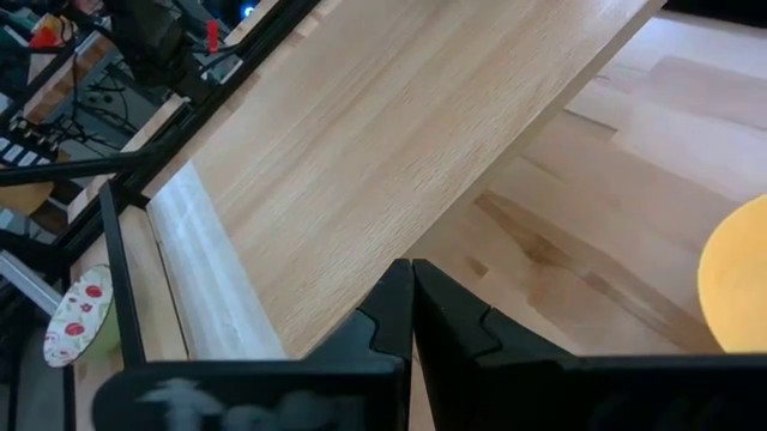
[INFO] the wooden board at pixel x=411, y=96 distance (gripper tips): 0.13 m.
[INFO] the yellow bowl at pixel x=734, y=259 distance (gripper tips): 0.20 m.
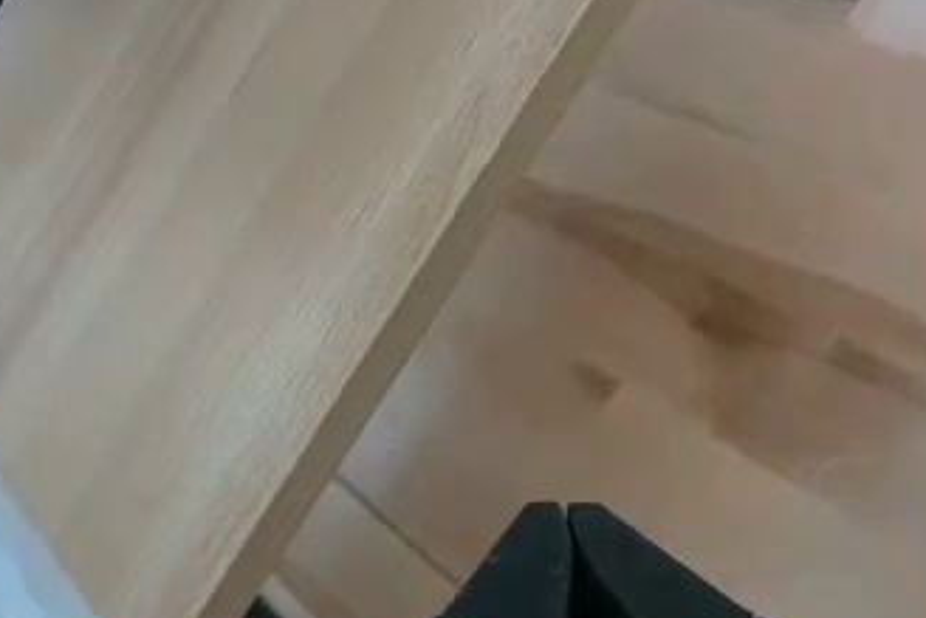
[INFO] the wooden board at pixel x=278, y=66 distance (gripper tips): 0.14 m.
